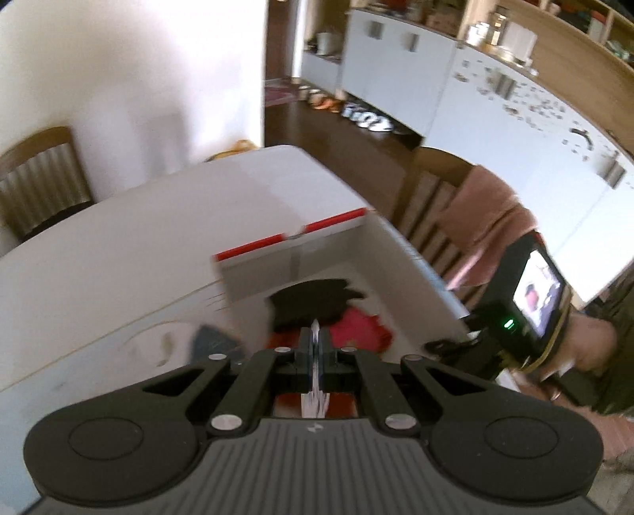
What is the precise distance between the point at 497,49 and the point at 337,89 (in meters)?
1.52

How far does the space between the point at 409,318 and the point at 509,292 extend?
0.686ft

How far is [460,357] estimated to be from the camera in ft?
0.86

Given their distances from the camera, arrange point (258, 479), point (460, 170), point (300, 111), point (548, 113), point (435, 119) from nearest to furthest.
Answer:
point (258, 479), point (460, 170), point (548, 113), point (435, 119), point (300, 111)

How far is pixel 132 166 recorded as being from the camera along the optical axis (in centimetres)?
105.7

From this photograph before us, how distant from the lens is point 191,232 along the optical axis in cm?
46.4

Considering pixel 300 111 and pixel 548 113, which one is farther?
pixel 300 111

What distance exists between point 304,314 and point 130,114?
1131mm

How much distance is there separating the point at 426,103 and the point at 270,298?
2005mm

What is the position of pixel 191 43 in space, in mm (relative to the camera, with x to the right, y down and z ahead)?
(-473, -854, 837)

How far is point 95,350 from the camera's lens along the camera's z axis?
32.1cm

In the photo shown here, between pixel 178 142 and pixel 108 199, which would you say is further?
pixel 178 142

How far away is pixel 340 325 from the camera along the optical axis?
0.29 m

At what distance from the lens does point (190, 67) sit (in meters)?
0.92

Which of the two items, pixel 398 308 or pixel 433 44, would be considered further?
pixel 433 44

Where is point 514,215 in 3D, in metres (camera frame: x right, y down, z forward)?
(0.471, -0.115, 0.578)

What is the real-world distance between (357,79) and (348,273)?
2333mm

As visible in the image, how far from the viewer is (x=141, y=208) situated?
19.00 inches

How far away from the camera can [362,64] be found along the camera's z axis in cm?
200.5

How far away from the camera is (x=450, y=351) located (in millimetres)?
288

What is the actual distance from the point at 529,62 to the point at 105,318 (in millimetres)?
2285

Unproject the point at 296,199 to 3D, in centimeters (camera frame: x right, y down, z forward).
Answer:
(-3.3, -11.8, 53.5)

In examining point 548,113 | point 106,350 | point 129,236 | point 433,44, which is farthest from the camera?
point 433,44
